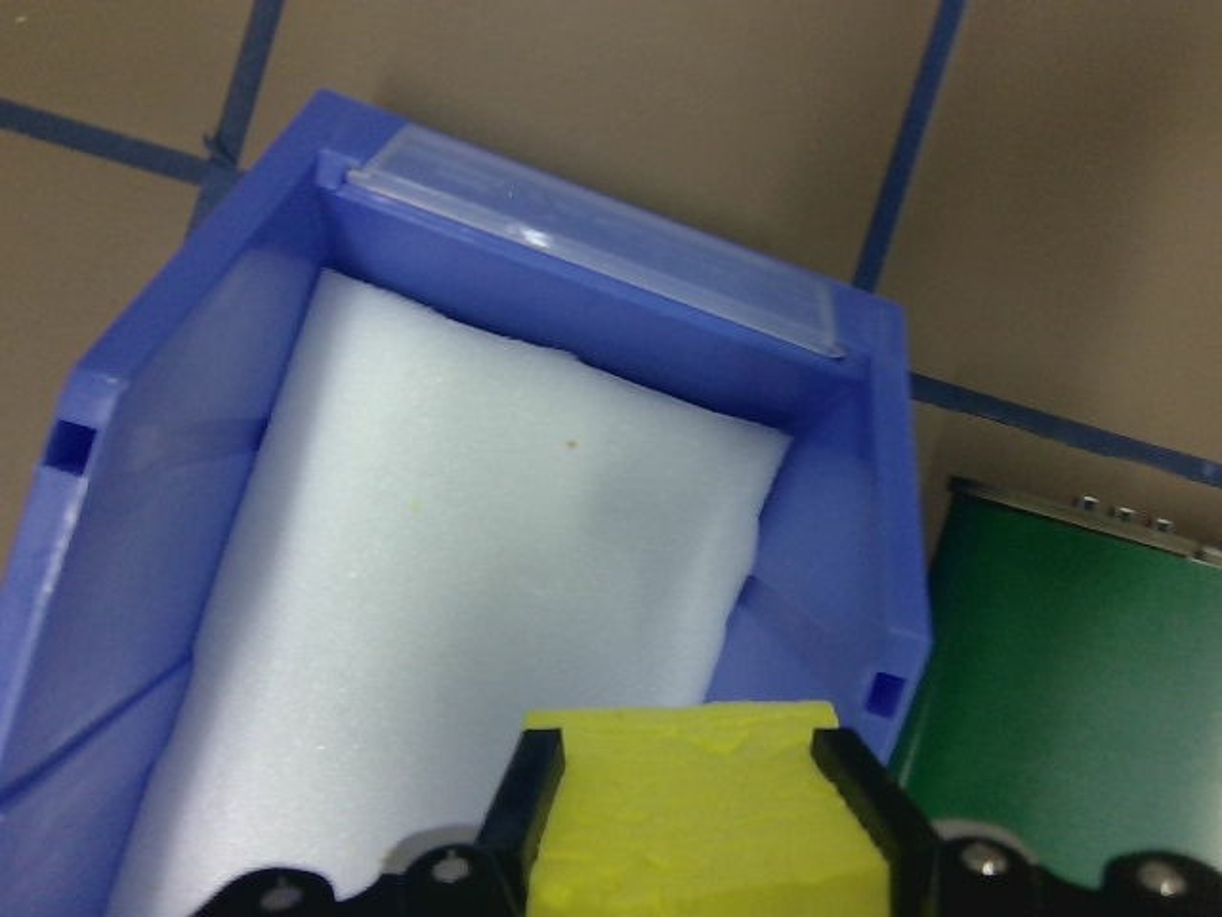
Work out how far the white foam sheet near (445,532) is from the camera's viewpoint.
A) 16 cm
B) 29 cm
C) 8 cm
B

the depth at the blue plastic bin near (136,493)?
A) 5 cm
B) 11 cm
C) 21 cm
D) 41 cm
C

